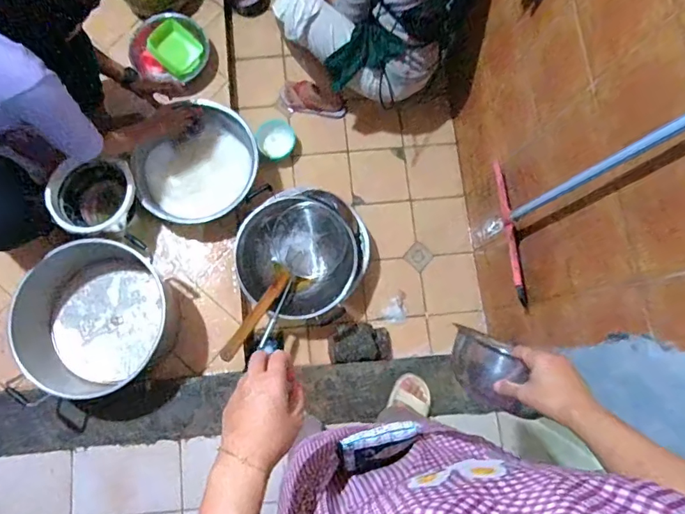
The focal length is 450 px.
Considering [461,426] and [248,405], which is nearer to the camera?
[248,405]

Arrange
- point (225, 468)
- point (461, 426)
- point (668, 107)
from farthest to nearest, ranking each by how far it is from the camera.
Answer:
point (461, 426) > point (668, 107) > point (225, 468)

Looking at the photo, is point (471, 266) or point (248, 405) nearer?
point (248, 405)

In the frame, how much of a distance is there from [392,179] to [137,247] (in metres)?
0.934

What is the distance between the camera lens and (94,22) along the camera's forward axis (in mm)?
1525

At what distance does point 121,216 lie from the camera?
1.238 metres

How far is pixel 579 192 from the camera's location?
3.405 ft

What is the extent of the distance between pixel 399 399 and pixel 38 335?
1036 millimetres

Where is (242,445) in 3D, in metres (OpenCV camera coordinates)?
(-0.089, 0.167, 0.390)

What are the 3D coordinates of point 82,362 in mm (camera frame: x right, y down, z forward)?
(-746, 304, 1221)

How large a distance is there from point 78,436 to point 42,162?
787 millimetres

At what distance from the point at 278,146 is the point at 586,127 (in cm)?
97.0

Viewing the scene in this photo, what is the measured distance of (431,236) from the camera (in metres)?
1.625

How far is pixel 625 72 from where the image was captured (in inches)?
35.45

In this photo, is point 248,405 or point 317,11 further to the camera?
point 317,11

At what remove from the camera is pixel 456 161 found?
1.685m

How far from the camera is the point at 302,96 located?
1706mm

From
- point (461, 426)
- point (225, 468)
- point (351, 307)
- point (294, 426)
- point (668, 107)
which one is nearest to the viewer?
point (225, 468)

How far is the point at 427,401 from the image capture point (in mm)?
1281

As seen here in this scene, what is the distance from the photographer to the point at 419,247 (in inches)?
63.60

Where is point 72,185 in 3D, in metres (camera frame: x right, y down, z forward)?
(-0.817, -0.216, 1.285)

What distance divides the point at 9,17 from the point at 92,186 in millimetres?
513

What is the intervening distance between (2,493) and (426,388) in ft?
4.036
